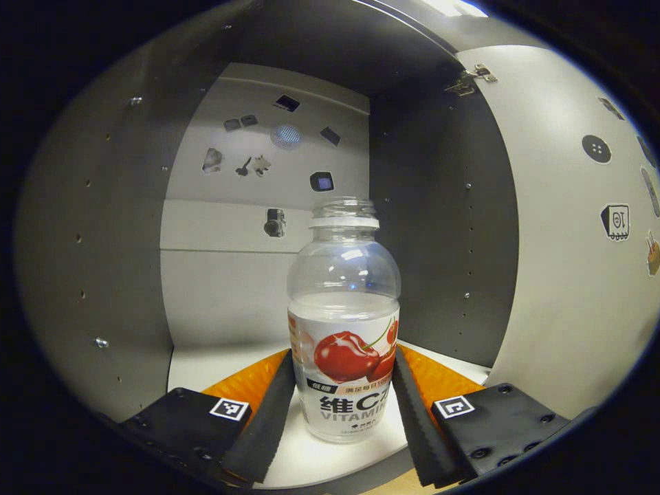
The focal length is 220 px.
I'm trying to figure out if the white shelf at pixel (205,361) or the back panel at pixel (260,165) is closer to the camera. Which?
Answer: The white shelf is the nearer one.
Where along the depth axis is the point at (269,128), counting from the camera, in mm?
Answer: Somewhere near 299 mm.
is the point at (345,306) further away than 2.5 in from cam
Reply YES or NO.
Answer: YES
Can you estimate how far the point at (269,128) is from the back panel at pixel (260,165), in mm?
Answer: Around 80 mm.
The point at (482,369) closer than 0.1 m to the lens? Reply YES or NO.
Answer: NO
